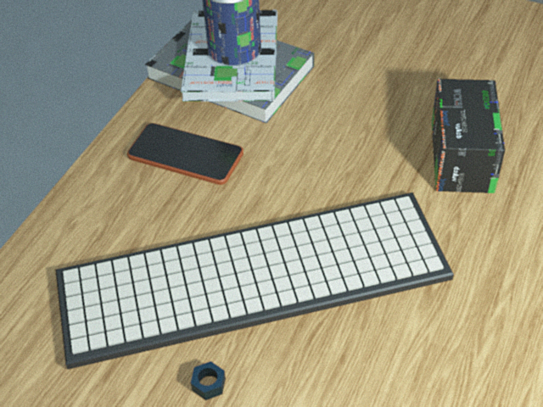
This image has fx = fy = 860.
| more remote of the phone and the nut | the phone |
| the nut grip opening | 3.5 cm |
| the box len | 14.4 cm |
